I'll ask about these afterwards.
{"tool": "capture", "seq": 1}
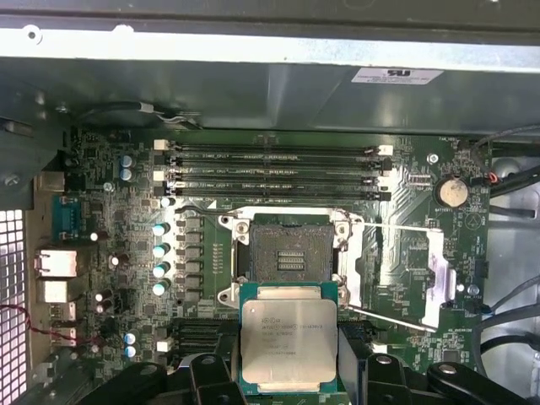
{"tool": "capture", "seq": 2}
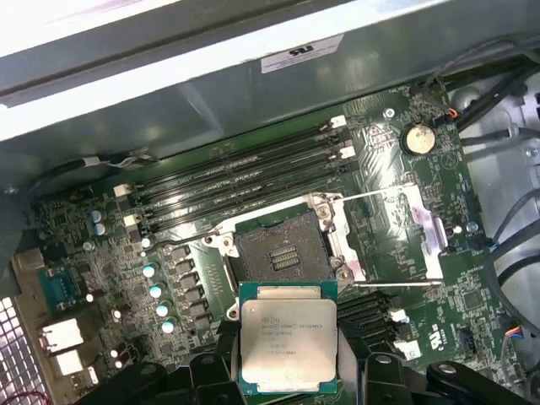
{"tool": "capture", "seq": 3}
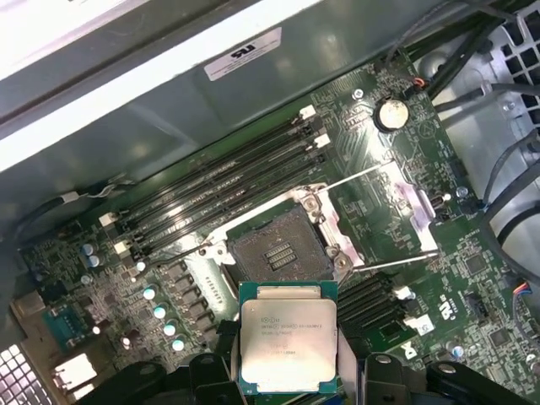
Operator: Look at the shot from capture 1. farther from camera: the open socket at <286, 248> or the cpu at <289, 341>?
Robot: The open socket
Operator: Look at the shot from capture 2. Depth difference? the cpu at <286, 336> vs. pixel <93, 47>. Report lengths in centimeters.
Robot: Roughly 6.3 centimeters
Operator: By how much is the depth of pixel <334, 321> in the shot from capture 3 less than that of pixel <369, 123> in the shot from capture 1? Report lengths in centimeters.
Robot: 6.8 centimeters
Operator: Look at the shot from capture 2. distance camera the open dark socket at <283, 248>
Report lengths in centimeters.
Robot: Roughly 23.3 centimeters
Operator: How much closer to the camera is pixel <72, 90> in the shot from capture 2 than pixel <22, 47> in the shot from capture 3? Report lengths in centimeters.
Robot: 15.9 centimeters
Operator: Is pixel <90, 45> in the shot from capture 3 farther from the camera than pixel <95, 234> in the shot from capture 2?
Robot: No
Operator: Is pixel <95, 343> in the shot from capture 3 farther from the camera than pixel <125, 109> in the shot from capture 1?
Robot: Yes
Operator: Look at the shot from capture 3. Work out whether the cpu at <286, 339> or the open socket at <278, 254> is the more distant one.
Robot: The open socket
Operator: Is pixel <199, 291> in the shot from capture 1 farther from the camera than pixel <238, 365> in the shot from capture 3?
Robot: Yes
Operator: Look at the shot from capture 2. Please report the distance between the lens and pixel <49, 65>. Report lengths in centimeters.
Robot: Roughly 8.0 centimeters
